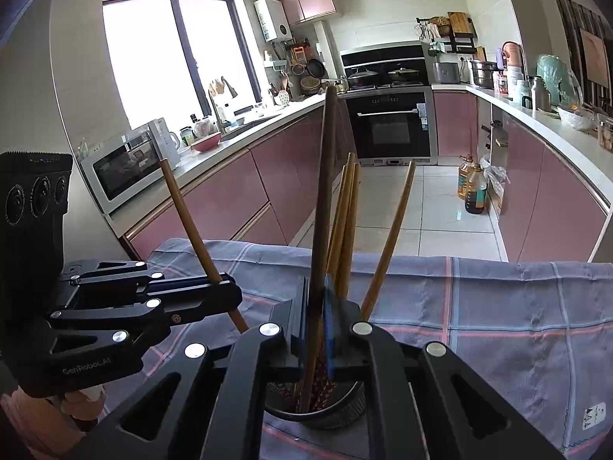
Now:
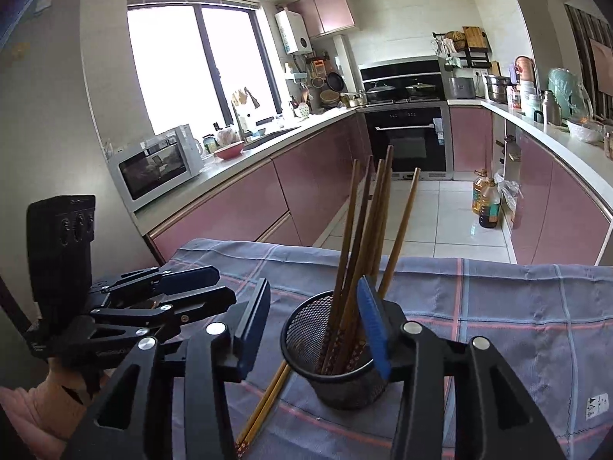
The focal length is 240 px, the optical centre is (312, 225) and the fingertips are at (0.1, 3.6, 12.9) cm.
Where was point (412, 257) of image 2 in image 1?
[398, 257]
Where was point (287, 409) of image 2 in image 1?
[265, 428]
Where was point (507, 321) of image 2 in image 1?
[501, 329]
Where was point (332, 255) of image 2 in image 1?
[307, 255]
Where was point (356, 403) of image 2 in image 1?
[335, 425]
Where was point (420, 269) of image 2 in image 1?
[406, 271]
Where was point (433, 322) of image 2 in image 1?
[420, 332]
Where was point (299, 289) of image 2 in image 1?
[272, 294]
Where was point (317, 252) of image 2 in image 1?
[291, 252]
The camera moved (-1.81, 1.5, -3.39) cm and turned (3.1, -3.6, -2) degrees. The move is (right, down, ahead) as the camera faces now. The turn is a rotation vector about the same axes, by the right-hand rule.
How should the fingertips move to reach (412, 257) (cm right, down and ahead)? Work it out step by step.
In image 1: (398, 257)
Lens distortion: too large to triangulate
Depth by eye ≈ 32.6 cm
Right of the camera ≈ 14.7 cm
Down from the camera ≈ 4.8 cm
Offset = (right, down, depth) − fingertips = (14.7, 4.8, 32.6) − (0.1, 3.6, 12.9) = (14.6, 1.2, 19.7) cm
If I closed now, would that point be between the fingertips? no
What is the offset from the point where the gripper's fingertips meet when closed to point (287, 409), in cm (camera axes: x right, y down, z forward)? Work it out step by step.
In image 1: (265, 428)
Lens distortion: too large to triangulate
Depth by eye ≈ 19.4 cm
Right of the camera ≈ -2.5 cm
Down from the camera ≈ 19.1 cm
Offset = (right, down, depth) − fingertips = (-2.5, 19.1, 19.4) − (0.1, 3.6, 12.9) = (-2.6, 15.5, 6.5) cm
If I closed now, would that point be between the fingertips? no
